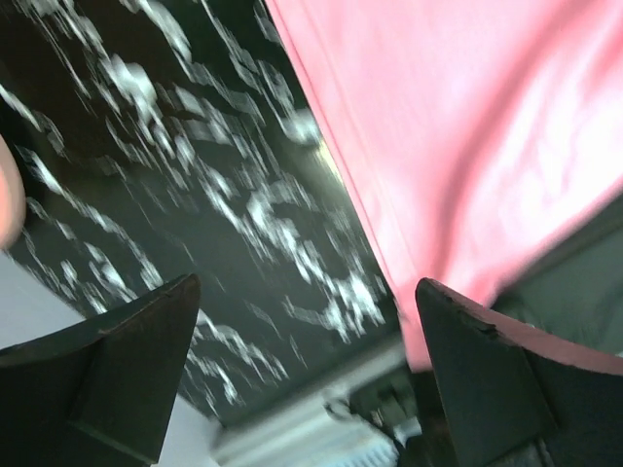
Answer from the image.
Estimate how far the pink cloth near column 470, row 114 sits to the left or right of the gripper tips. (Unit: centimeters) Digits only. Positive means right.
+11.4
Along the gripper's pointing direction, would the pink cloth near column 470, row 114 lie beyond a 11 centimeters advance?
Yes.
